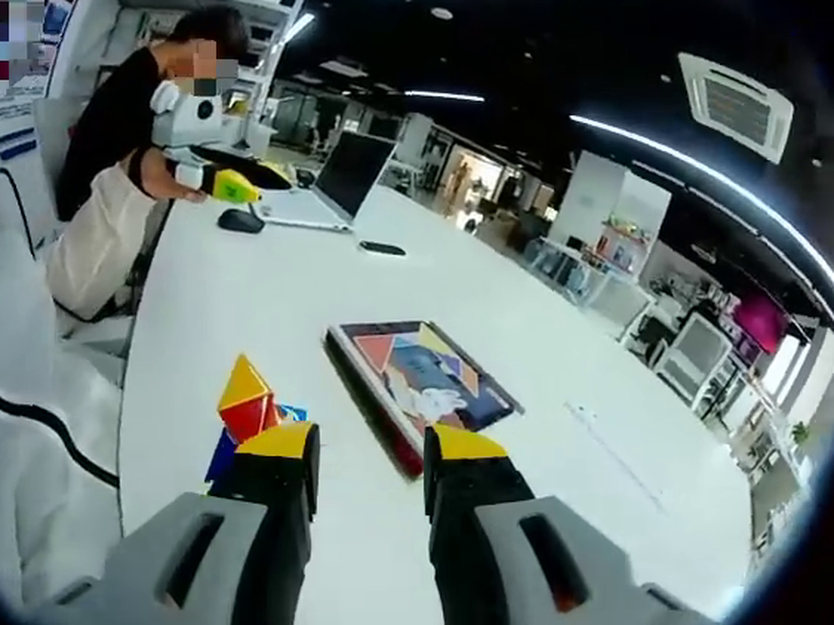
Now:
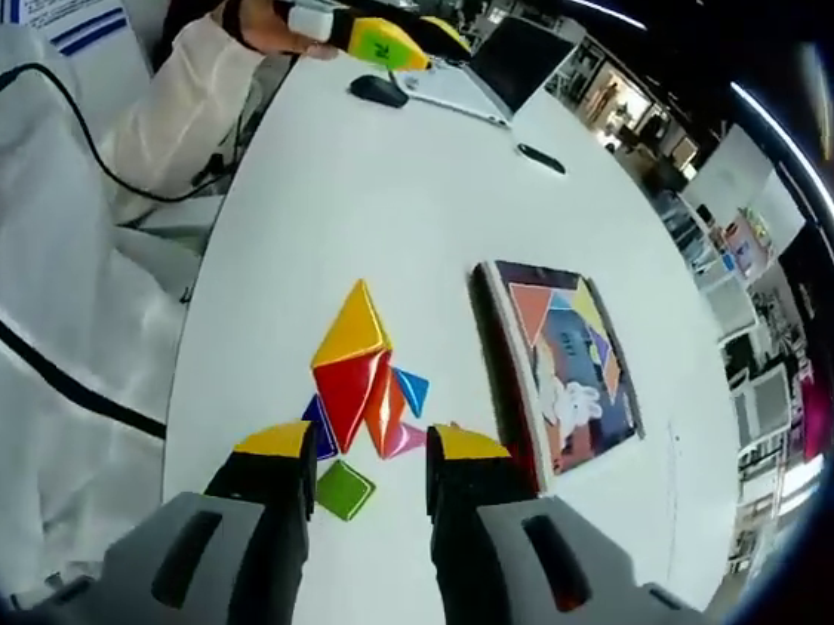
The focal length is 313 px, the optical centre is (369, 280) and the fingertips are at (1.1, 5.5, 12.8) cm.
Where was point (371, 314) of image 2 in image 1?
[253, 373]
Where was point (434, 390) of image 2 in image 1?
[311, 415]
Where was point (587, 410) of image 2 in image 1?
[450, 404]
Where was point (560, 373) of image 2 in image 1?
[414, 385]
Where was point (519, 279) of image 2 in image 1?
[362, 333]
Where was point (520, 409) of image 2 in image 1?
[386, 415]
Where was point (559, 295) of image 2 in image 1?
[401, 337]
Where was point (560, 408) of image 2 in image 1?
[420, 406]
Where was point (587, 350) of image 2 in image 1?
[437, 367]
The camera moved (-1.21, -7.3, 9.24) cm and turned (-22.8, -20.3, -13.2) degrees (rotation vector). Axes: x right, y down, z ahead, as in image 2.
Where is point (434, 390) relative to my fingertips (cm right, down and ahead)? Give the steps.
Same point in image 1: (311, 415)
Lens distortion: small
Corrected for the turn = (311, 415) rotated by (22.8, 20.3, 13.2) degrees = (411, 279)
Shift in y = 279 - 390 = -111 px
Pixels from centre = 279 - 280 = -1 px
Depth = (focal length * move down - pixels from centre * move ahead) / shift = (313 * (-7.3) - (-1) * 9.24) / (-111) = (-2284.9 - (-9.24)) / (-111) = -2275.66 / (-111) = 20.5 cm
Right of the camera: about 4.5 cm
Down from the camera: about 7.6 cm
From the fingertips = (right, down, depth) - fingertips = (4.5, 7.6, 20.5) - (1.1, 5.5, 12.8) = (3.4, 2.1, 7.7) cm
Would closing now pinch that exact spot? no
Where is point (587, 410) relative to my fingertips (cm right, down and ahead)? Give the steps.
Same point in image 1: (450, 404)
Lens distortion: too large to triangulate
Depth by eye: about 20.6 cm
Right of the camera: about 18.9 cm
Down from the camera: about 11.3 cm
From the fingertips = (right, down, depth) - fingertips = (18.9, 11.3, 20.6) - (1.1, 5.5, 12.8) = (17.8, 5.8, 7.8) cm
Would closing now pinch that exact spot? no
